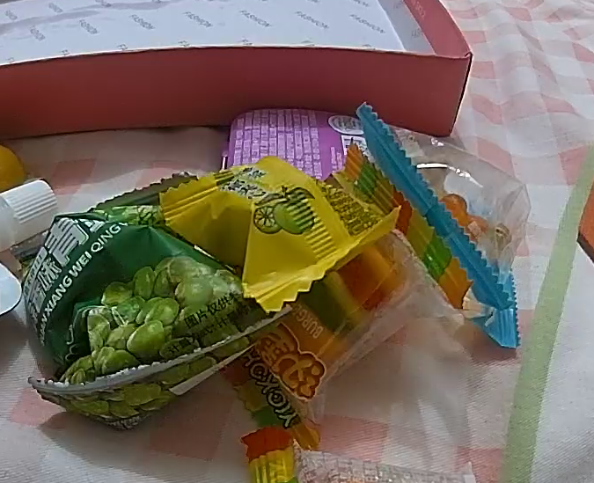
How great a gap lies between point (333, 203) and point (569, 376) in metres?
0.073

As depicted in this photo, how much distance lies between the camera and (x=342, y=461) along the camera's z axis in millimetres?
91

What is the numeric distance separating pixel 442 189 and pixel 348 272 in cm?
3.3

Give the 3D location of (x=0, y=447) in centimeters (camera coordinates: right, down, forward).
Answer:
(-6.2, 4.1, 9.5)

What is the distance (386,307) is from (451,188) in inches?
1.40

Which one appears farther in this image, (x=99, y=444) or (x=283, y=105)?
(x=283, y=105)

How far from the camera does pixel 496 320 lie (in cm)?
12.9

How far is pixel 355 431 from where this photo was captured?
4.20 inches

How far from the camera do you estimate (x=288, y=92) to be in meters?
0.170

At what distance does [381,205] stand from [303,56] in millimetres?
69

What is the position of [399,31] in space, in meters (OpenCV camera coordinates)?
(0.050, -0.103, 0.246)

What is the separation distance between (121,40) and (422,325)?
185 millimetres

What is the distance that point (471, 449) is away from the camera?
106 millimetres

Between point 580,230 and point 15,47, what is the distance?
251 mm

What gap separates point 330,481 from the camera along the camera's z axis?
0.084 meters

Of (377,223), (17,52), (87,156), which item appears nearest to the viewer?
(377,223)

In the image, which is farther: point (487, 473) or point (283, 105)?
point (283, 105)

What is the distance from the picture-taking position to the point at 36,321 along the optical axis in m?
0.109

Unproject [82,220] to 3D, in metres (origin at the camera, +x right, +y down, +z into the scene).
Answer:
(-0.046, -0.006, 0.111)

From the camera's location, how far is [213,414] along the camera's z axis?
0.108 meters

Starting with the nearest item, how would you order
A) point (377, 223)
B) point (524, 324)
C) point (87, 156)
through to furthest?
point (377, 223) < point (524, 324) < point (87, 156)

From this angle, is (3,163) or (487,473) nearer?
(487,473)

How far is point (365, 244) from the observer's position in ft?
0.335
